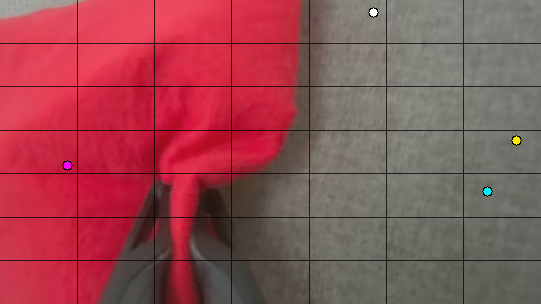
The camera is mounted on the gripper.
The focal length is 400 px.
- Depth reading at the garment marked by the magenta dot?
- That's 11.0 centimeters.
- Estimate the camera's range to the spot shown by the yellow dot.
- The camera is 9.2 centimeters from the spot shown by the yellow dot.
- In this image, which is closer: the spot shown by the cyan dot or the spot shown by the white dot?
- The spot shown by the cyan dot is in front.
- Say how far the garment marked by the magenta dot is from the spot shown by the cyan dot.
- Around 10.6 centimeters, point to point.
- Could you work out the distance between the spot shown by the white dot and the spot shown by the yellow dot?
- About 4.7 centimeters.
